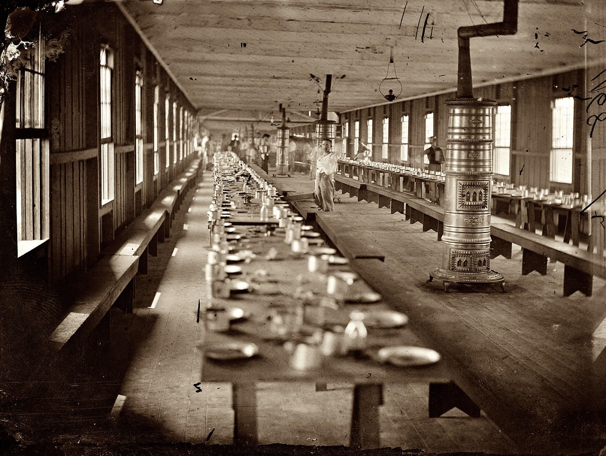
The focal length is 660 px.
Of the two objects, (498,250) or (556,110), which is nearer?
(498,250)

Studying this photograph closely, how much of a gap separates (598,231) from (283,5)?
424cm

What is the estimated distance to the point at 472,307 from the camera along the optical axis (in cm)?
673

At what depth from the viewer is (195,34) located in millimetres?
9672

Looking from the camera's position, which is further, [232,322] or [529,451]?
[232,322]

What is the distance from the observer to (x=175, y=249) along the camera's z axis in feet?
33.0

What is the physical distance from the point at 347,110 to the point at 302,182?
127 inches

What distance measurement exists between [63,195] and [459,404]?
3191 mm

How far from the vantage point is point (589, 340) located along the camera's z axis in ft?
18.9

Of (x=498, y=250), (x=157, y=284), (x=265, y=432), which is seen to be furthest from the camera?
(x=498, y=250)

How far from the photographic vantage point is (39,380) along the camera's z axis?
3.21 m

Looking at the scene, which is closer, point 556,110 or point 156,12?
point 156,12

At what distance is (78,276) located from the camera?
17.2ft

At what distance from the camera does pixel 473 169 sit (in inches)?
283

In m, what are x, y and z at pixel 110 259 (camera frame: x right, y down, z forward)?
(-1.64, 0.27, 5.63)

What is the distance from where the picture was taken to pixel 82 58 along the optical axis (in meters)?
5.46

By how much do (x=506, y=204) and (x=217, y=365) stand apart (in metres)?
8.59

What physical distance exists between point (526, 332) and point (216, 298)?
3.02 metres

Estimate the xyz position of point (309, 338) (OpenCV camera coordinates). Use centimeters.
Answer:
(4, 72, 430)

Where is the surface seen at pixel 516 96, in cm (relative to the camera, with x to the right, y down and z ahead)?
(424, -262, 1314)

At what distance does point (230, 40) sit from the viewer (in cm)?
1001

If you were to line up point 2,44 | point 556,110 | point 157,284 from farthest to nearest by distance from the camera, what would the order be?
point 556,110 > point 157,284 > point 2,44

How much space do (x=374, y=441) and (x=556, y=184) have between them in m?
9.96
